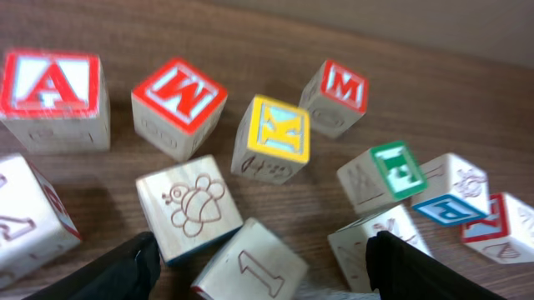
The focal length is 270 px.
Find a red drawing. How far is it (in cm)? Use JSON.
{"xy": [197, 212], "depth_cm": 10.2}
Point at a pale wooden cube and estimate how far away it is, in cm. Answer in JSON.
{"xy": [254, 270], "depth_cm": 10.0}
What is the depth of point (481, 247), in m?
0.172
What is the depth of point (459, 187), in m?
0.156
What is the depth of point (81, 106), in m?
0.103
